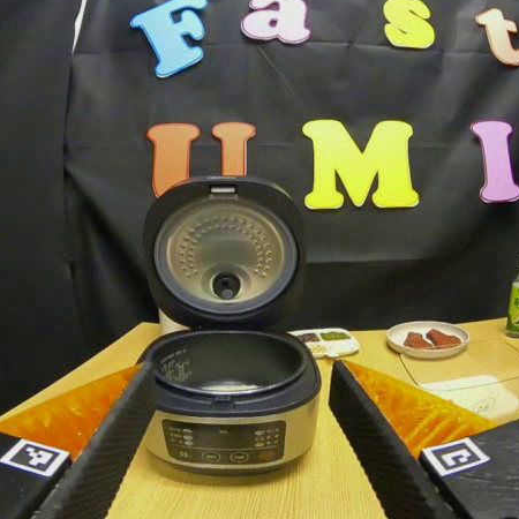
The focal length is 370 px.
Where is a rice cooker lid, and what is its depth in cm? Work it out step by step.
Location: (224, 247)
Edges: (145, 252), (301, 252)
Size in the image = 301 - 145 = 156 px
True size: about 21.0 cm
Distance = focal length * true size / size in the image = 370 * 21.0 / 156 = 49.8 cm
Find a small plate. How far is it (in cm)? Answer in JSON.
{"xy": [423, 328], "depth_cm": 80.7}
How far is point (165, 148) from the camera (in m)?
1.041
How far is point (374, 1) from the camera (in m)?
1.027
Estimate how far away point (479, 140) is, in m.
1.007
